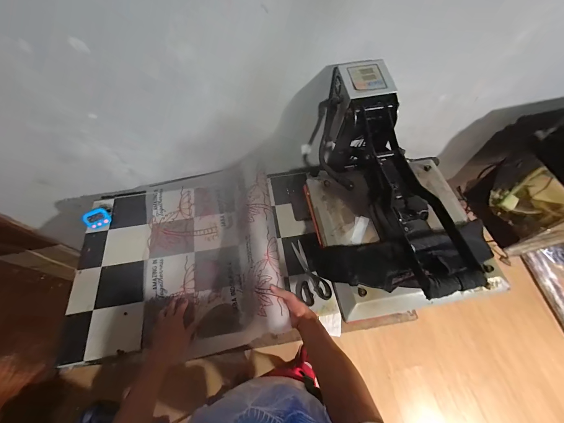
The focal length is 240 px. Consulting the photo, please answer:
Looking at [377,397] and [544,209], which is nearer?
[544,209]

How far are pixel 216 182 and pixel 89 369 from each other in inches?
50.35

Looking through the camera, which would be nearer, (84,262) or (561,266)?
(84,262)

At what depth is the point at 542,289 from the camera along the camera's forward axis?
1512mm

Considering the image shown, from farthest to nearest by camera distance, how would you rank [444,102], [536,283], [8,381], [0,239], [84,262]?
1. [536,283]
2. [0,239]
3. [8,381]
4. [444,102]
5. [84,262]

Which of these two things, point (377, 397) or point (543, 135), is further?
point (377, 397)

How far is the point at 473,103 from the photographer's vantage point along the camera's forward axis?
2.975ft

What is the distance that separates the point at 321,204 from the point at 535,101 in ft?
3.644

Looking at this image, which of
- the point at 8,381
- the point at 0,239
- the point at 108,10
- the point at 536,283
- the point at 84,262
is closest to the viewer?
the point at 108,10

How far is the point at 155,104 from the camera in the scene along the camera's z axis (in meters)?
0.738

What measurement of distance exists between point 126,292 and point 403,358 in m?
1.377

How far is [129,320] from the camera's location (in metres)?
0.685

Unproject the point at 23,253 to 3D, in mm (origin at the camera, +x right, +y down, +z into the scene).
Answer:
(-1385, 226, 1299)

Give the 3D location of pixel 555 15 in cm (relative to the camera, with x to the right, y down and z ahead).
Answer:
(80.2, -57.3, 71.1)

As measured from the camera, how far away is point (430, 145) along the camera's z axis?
101.1cm

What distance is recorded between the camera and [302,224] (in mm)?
820

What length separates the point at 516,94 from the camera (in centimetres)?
98.0

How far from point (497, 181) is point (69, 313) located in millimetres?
1688

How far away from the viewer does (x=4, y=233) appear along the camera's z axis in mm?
1187

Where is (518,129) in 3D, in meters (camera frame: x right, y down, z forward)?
(1.001, -0.346, 1.029)

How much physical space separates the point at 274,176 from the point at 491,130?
1.084 m

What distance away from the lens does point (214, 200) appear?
2.874 feet

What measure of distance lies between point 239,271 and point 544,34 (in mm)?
1181
